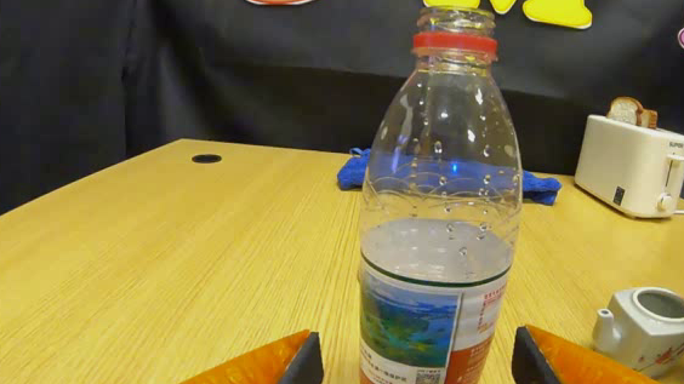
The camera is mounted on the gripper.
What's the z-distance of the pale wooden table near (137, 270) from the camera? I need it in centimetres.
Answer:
~28.4cm
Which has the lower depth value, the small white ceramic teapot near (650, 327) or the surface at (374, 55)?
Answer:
the small white ceramic teapot near (650, 327)
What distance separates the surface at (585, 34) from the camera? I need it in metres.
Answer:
~0.548m
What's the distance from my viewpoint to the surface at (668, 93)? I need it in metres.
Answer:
~0.552m
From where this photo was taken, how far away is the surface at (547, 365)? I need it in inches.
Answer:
~4.1in
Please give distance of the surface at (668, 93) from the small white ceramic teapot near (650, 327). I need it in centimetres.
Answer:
~71.6cm
